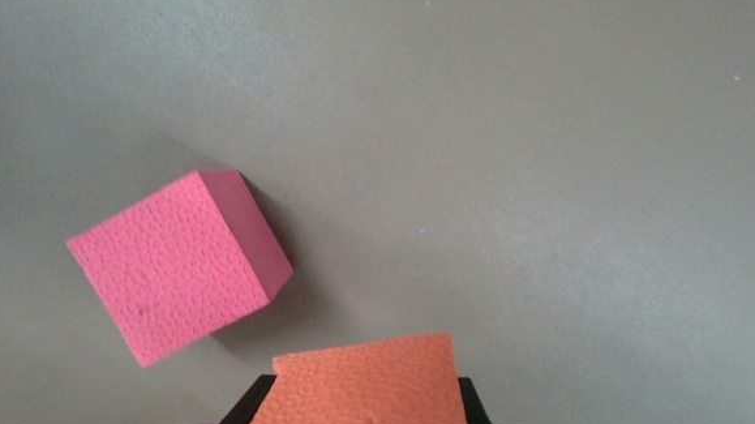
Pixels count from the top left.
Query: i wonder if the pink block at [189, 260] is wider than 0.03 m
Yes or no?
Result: yes
